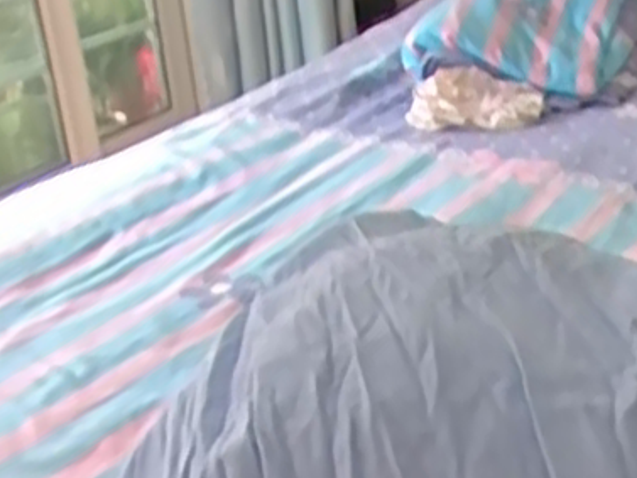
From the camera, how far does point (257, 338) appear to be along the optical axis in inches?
17.07

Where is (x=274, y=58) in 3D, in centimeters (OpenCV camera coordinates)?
(-9.5, -39.1, 227.6)

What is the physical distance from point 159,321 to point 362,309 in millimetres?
438

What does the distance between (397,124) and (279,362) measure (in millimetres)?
809

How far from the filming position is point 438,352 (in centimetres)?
38.3

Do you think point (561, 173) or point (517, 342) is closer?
point (517, 342)

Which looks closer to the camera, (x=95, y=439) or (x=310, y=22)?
(x=95, y=439)

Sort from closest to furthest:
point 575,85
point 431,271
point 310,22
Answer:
1. point 431,271
2. point 575,85
3. point 310,22

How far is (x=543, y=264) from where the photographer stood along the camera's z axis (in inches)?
16.65

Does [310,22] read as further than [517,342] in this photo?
Yes

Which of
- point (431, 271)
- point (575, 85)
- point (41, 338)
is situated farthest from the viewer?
point (575, 85)

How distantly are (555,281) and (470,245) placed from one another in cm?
4.1

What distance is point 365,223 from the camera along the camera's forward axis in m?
0.49

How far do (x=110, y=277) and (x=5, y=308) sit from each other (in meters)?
0.10

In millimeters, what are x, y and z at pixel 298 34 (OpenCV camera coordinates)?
(-43, -434, 2233)

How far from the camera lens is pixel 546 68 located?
121.0 cm

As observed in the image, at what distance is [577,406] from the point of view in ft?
1.16

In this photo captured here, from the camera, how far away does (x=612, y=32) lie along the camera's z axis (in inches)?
51.16

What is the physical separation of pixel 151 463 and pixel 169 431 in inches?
0.57

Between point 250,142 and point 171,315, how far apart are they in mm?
358

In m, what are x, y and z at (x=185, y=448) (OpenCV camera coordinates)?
(-0.052, 0.081, 0.414)

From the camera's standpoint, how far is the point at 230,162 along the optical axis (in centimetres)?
109.7

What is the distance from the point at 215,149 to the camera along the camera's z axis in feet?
3.68
